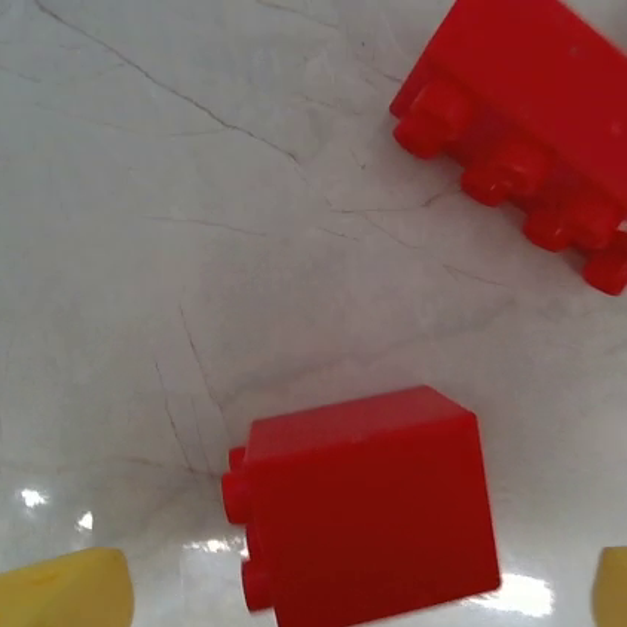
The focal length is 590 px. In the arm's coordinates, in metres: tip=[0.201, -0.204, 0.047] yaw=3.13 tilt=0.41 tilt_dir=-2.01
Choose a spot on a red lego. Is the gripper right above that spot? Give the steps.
Red lego: at (357, 496)
Going straight down, the gripper lands at: (361, 578)
Gap right in the image ≈ -0.001 m
Gap up in the image ≈ 0.013 m
Image right, in the arm's axes = (cos(yaw), sin(yaw)) = (cos(3.13), sin(3.13)) = (-1.000, 0.012)
Image up, in the arm's axes = (-sin(yaw), cos(yaw)) = (-0.012, -1.000)
Move = gap right × image right + gap up × image up = -0.001 × (-1.000, 0.012) + 0.013 × (-0.012, -1.000) = (0.001, -0.013) m
New position = tip + move = (0.201, -0.204) + (0.001, -0.013) = (0.202, -0.217) m
Length of the move = √(0.001² + (-0.013)²) = 0.013 m
Lined up (within 0.02 m)? 0.013 < 0.02, so yes
